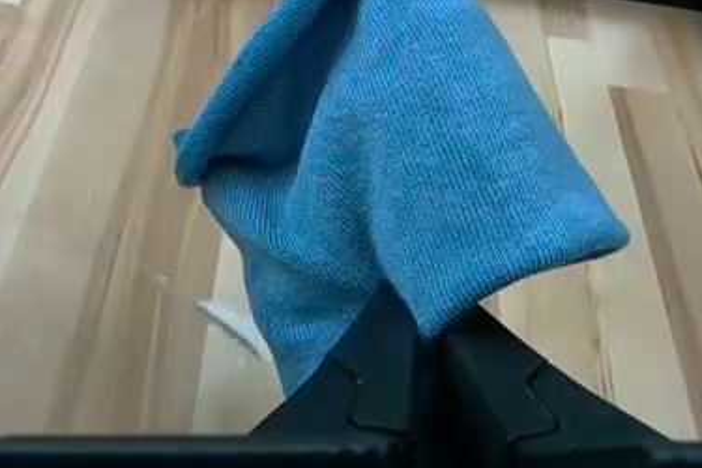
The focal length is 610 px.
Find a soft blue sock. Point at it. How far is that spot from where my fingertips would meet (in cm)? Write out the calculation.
Where the fingertips would meet: pixel (418, 325), depth: about 11.0 cm
Soft blue sock: pixel (377, 156), depth: about 9.6 cm
Ahead = object depth - fingertip depth = 9.6 - 11.0 = -1.4 cm
Right of the fingertips: about -0.8 cm
Down from the fingertips: about -2.9 cm
Distance = sqrt(ahead^2 + right^2 + down^2) = sqrt((-1.4)^2 + (-0.8)^2 + (-2.9)^2) = 3.3 cm
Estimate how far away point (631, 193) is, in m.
0.32
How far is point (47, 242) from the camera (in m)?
0.26
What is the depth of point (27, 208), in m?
0.27
